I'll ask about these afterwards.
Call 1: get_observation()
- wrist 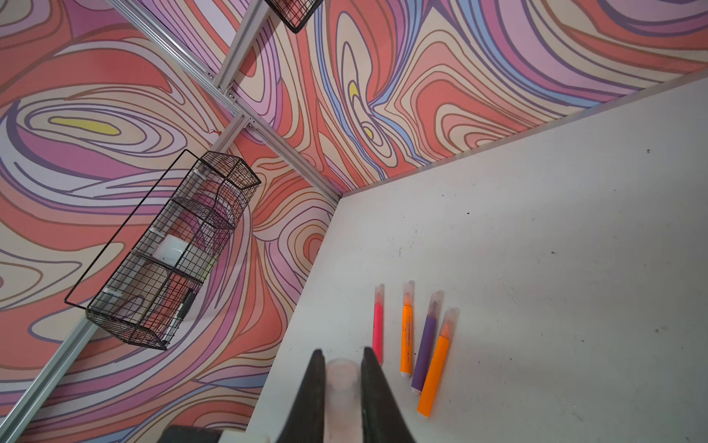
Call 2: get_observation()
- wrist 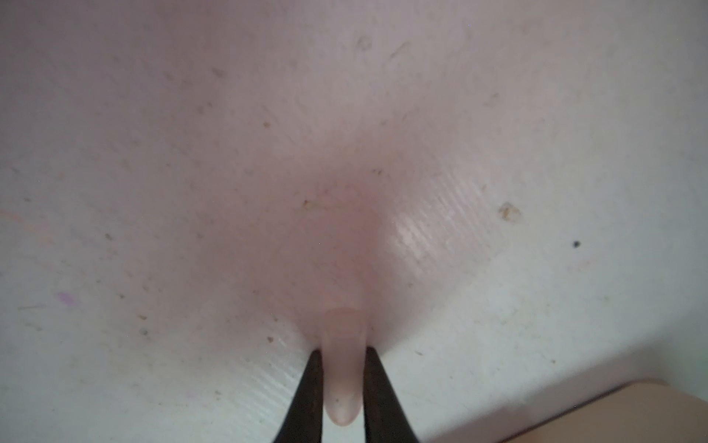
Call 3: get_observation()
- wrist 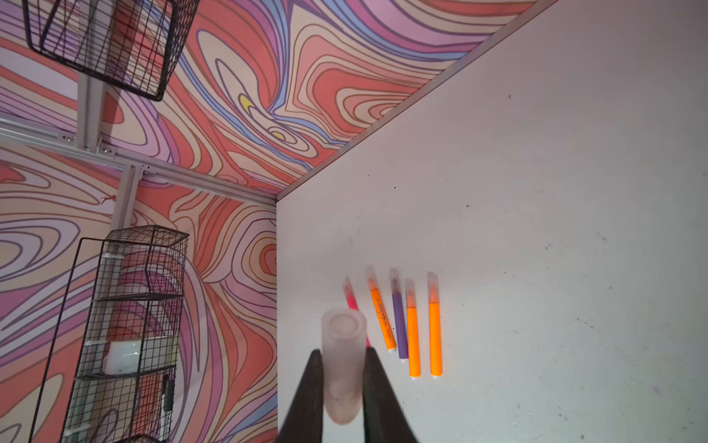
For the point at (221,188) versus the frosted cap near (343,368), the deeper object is the point at (221,188).
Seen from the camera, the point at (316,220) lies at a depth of 64.2 centimetres.
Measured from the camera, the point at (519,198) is 33.0 centimetres away.
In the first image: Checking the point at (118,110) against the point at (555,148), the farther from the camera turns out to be the point at (118,110).
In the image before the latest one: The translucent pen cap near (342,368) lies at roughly 9.1 centimetres from the camera.
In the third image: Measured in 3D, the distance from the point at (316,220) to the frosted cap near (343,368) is 56.7 centimetres.
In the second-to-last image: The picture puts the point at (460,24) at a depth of 6.2 centimetres.
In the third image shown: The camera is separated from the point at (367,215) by 51.9 centimetres.
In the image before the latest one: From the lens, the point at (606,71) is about 6.6 centimetres away.
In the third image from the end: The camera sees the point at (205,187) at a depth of 61.2 centimetres.
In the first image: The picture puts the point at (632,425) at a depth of 21.0 centimetres.
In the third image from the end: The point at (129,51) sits 56.6 centimetres from the camera.
